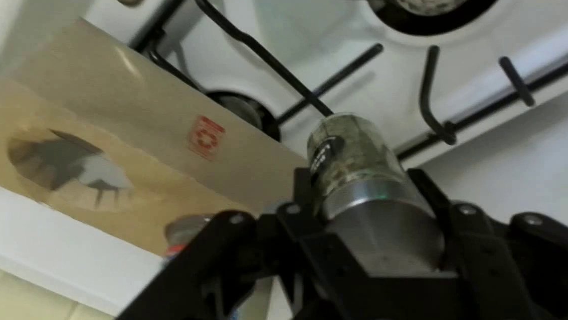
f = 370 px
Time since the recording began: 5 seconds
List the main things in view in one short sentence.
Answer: In view are a white gas stove with black grates, a cardboard box, a cylindrical container and a black gripper.
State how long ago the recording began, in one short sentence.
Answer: The recording began 5 seconds ago.
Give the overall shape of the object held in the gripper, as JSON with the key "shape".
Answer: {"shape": "cylindrical"}
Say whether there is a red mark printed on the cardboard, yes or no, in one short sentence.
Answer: Yes, there is a red mark printed on the cardboard.
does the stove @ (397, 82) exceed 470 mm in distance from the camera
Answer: No.
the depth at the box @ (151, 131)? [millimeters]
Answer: 228
